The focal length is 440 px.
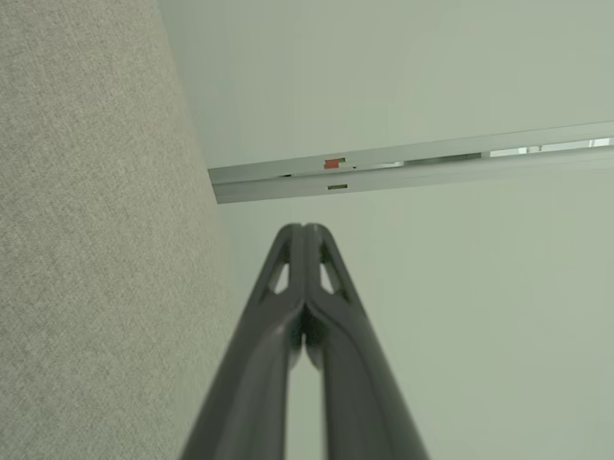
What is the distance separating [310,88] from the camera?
70.2 centimetres

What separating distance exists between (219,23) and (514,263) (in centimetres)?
69.1

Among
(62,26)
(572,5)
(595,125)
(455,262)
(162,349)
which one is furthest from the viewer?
(455,262)

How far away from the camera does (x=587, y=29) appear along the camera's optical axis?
2.113ft

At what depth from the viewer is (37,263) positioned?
0.639 ft

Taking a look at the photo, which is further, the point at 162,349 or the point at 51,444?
the point at 162,349

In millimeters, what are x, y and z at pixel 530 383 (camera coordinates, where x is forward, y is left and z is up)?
(1016, -508, -350)

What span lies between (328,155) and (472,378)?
2.067ft

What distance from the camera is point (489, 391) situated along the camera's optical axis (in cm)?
103.4

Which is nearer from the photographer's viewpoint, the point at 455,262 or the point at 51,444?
the point at 51,444

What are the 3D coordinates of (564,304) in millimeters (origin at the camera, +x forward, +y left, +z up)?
(902, -521, -150)

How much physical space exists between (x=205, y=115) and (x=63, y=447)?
612 mm

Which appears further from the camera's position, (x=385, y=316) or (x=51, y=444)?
(x=385, y=316)

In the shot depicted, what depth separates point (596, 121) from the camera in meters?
0.715

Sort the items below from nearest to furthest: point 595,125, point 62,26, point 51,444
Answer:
point 51,444 < point 62,26 < point 595,125

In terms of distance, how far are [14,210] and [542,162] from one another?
31.06 inches

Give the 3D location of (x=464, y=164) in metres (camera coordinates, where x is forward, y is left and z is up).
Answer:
(0.764, -0.273, 0.115)

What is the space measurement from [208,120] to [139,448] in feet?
1.894

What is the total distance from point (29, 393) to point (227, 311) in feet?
0.870

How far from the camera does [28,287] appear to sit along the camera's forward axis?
18.9 centimetres

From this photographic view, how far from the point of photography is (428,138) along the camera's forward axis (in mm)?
737

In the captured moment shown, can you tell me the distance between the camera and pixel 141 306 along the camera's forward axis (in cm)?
27.7

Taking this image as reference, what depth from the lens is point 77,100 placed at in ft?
0.761
